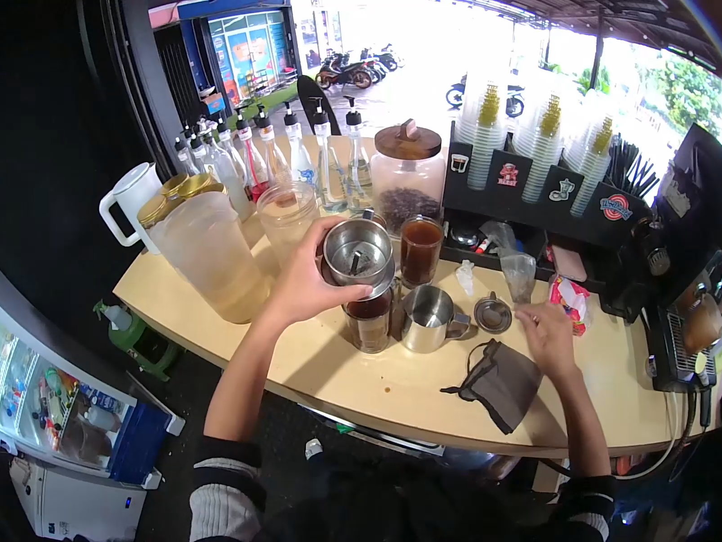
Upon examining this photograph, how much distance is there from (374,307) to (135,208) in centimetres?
67.7

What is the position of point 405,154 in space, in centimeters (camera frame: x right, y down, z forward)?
(7.5, -19.9, 44.0)

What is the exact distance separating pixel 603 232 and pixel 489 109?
396 mm

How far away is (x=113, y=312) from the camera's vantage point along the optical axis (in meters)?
1.05

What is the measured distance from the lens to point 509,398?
13.79 inches

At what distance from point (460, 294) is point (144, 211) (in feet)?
2.35

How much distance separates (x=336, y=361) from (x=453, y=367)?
19.1 cm

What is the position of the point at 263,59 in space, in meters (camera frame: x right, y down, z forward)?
(-2.895, -6.355, 6.141)

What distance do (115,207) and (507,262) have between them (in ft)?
3.05

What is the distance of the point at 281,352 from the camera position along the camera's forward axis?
45.3 cm

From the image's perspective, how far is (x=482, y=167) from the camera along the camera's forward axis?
425mm

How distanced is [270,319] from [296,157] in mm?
448

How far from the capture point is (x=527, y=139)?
0.37 metres

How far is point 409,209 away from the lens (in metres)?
0.56

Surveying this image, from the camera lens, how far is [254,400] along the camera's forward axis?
11.54 inches

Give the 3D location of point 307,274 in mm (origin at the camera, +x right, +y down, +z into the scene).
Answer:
(-56, 3, 285)

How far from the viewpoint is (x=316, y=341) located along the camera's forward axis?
45.9cm

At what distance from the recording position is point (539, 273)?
463 mm
